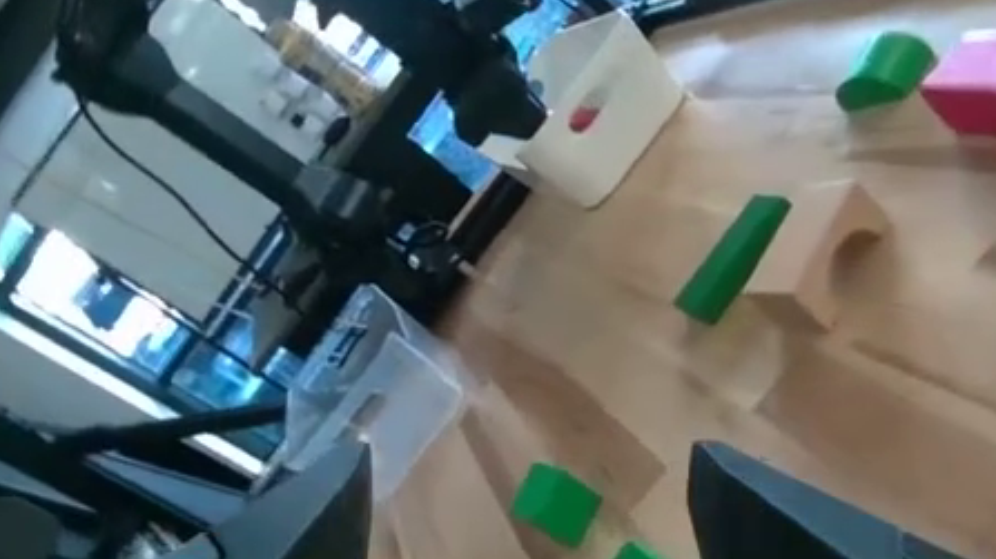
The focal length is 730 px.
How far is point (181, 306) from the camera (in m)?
3.447
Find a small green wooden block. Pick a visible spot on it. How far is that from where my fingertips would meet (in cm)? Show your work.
Where the fingertips would meet: at (541, 469), depth ≈ 10.9 cm
Small green wooden block: at (558, 504), depth ≈ 36.1 cm
Ahead = object depth − fingertip depth = 36.1 − 10.9 = 25.2 cm
Right of the fingertips ≈ 3.3 cm
Down from the fingertips ≈ 6.0 cm
Straight-line distance = √(ahead² + right² + down²) = √(25.2² + 3.3² + 6.0²) = 26.1 cm
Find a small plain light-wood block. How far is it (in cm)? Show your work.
Position in the image: (836, 212)
Opposite edges: (779, 322), (856, 184)
Span in the image = √((856 − 779)² + (322 − 184)²) = 158 px
Physical span ≈ 6.7 cm
Depth = focal length × physical span ÷ span in the image = 730 × 6.7 ÷ 158 = 31.0 cm
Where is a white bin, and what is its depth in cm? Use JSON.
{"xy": [598, 67], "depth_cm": 54.9}
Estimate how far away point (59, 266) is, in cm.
333.2
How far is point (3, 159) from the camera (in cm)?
315.5
